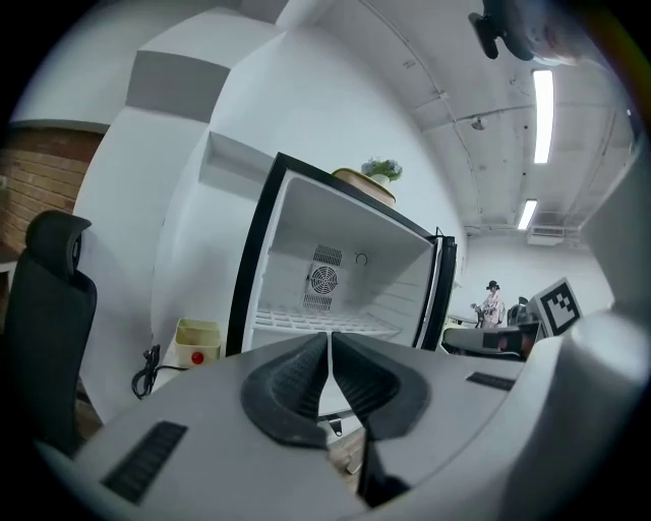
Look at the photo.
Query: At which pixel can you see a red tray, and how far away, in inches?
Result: There isn't a red tray in this view.
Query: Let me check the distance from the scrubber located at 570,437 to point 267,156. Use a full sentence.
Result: I can't answer that: there isn't a scrubber in the photo.
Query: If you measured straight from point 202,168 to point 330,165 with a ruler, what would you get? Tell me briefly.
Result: Straight-line distance, point 202,168 to point 330,165: 21.2 in.
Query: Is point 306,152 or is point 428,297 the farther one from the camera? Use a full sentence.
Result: Of point 306,152 and point 428,297, the camera is farther from point 306,152.
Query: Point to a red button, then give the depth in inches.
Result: 197,358, 10.0 in
